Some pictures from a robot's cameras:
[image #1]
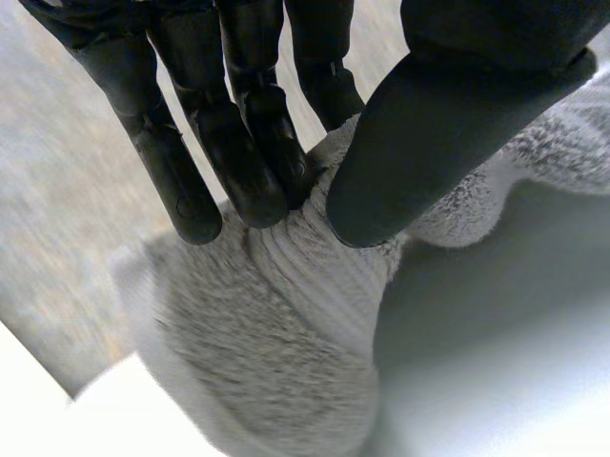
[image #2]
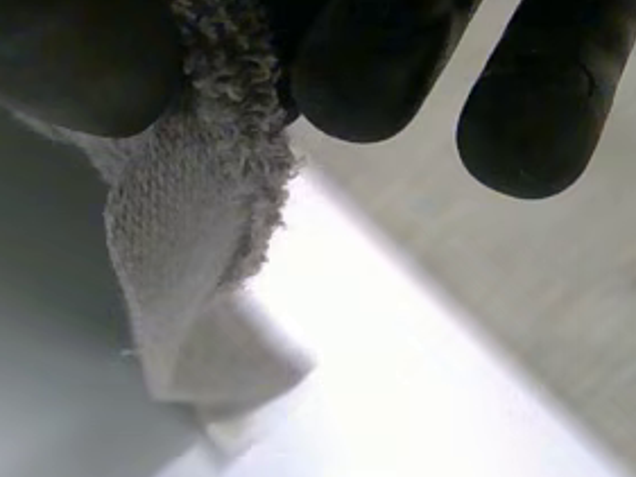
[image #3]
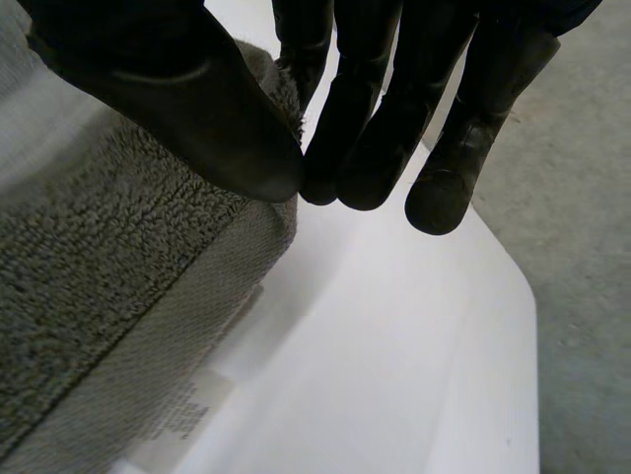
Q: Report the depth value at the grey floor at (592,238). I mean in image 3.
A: About 51.4 centimeters.
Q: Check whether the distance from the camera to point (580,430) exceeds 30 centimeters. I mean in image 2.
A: yes
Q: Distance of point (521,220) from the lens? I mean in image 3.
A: It's roughly 54.6 centimeters from the lens.
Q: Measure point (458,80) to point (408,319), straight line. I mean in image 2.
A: Roughly 16.3 centimeters in a straight line.
